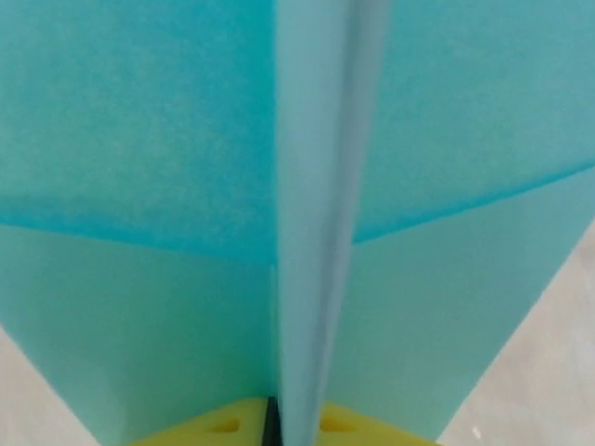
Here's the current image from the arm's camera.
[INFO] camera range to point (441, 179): 12.1 cm.
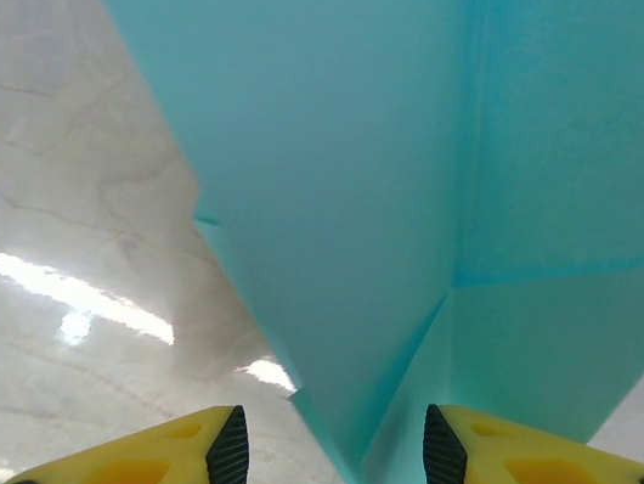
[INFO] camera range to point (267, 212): 10.4 cm.
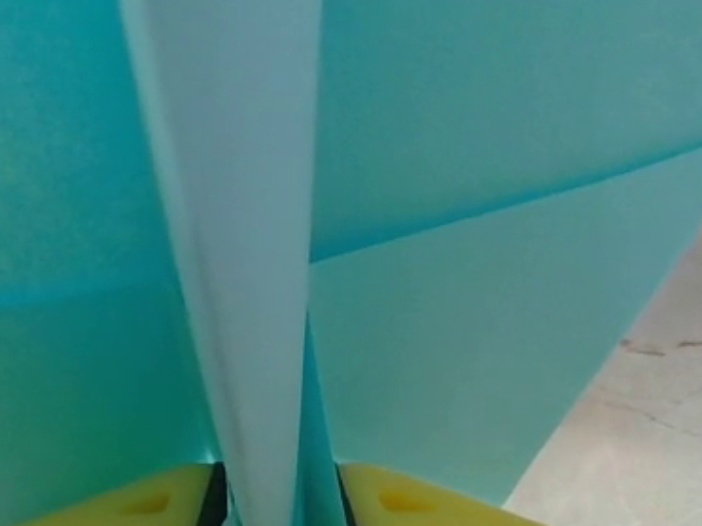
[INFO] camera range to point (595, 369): 10.5 cm.
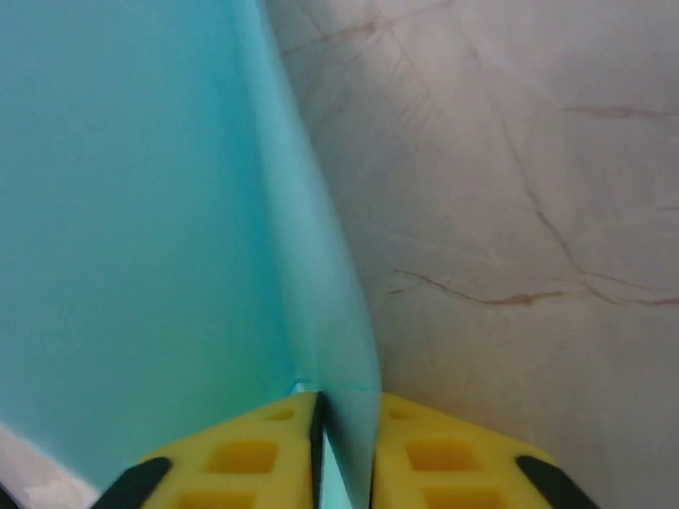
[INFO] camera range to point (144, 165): 10.3 cm.
